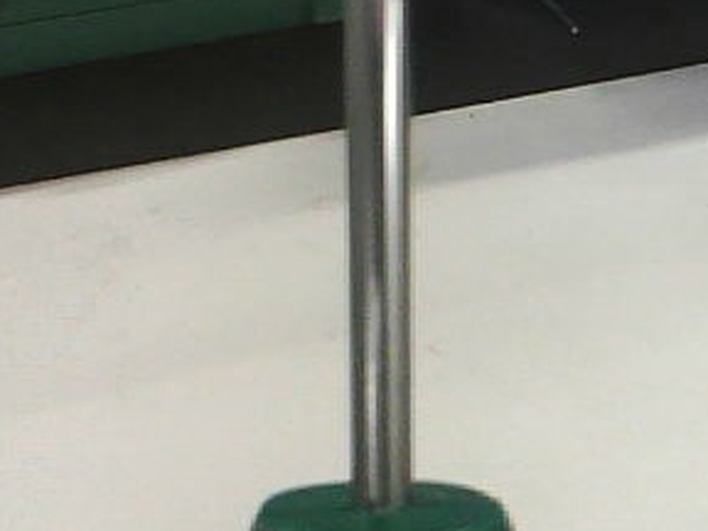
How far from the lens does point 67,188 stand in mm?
652

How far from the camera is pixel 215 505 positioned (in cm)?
50.8

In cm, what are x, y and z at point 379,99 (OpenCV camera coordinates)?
(0.2, -1.5, 11.4)

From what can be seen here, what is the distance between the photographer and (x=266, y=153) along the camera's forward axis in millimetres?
677

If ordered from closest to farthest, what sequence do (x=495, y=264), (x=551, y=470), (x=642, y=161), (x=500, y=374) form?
1. (x=551, y=470)
2. (x=500, y=374)
3. (x=495, y=264)
4. (x=642, y=161)

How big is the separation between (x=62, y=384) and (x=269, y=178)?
171mm

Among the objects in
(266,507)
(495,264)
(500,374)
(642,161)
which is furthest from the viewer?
(642,161)

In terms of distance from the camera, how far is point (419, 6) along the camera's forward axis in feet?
2.324

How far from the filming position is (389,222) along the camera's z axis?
11.5 cm

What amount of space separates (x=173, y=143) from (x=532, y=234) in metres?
0.201

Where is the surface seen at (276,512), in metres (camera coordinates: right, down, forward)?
(-0.007, 0.023, 0.110)

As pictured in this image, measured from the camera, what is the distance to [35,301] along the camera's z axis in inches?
23.31

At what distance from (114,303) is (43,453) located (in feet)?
0.304

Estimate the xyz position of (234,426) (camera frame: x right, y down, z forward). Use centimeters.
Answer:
(-5.3, 7.2, 53.8)

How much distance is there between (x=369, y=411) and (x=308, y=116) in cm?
58.3

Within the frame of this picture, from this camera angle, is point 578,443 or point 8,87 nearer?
point 578,443

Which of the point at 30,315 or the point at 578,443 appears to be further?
the point at 30,315

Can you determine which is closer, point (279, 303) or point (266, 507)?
point (266, 507)

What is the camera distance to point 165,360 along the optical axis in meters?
0.566

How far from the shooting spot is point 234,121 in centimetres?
67.9

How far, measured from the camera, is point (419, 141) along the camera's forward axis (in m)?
0.677

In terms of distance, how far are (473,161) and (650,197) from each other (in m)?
0.098

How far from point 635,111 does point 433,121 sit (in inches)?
4.70
